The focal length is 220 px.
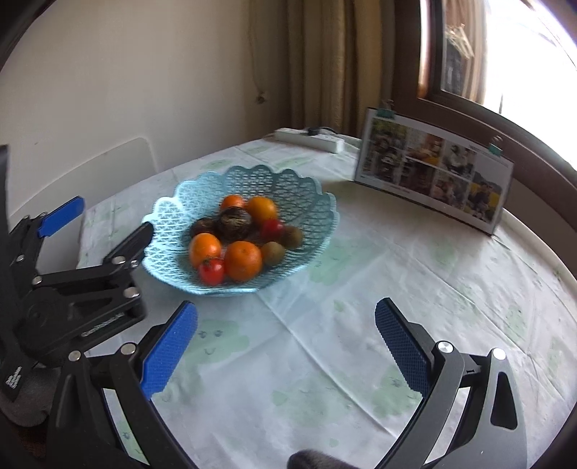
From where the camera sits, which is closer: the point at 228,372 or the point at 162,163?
the point at 228,372

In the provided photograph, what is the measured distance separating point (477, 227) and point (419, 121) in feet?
0.694

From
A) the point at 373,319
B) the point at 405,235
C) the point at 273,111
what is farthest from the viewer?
the point at 273,111

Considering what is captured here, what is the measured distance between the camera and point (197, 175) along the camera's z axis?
16.56 inches

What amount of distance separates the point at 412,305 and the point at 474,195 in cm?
25.1

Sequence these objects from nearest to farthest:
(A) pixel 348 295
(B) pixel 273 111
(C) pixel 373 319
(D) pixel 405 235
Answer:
(C) pixel 373 319 → (A) pixel 348 295 → (D) pixel 405 235 → (B) pixel 273 111

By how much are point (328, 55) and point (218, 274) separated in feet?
2.652

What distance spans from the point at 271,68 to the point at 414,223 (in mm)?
815

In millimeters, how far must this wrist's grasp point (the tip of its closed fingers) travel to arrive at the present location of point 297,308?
79

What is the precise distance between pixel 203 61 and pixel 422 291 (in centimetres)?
87.9

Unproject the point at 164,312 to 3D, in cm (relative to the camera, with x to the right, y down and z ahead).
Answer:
(-12.5, 7.5, 19.4)

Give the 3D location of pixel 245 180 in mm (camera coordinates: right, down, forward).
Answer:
(-59, -85, 310)

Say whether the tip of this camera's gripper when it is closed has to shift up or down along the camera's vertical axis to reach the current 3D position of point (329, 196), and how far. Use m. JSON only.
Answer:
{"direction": "up", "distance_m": 0.083}

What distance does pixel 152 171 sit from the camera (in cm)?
66.4

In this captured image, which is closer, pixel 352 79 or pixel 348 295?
pixel 348 295

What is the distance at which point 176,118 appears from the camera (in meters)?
0.623

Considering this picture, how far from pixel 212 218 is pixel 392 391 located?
0.892 feet

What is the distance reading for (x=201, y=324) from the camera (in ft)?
0.615

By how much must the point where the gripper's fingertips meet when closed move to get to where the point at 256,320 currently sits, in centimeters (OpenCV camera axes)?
(-2.9, 3.8, 6.3)

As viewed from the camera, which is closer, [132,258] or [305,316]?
[132,258]

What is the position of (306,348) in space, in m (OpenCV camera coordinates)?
(0.017, 0.093, 0.171)

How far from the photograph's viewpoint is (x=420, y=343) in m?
0.068

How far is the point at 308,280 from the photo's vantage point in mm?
227

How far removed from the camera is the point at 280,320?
19.3 cm

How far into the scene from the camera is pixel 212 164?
460 mm

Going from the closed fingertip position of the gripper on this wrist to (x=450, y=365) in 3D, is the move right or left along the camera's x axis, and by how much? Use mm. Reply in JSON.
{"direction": "right", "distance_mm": 57}

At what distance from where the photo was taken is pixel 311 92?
2.412 ft
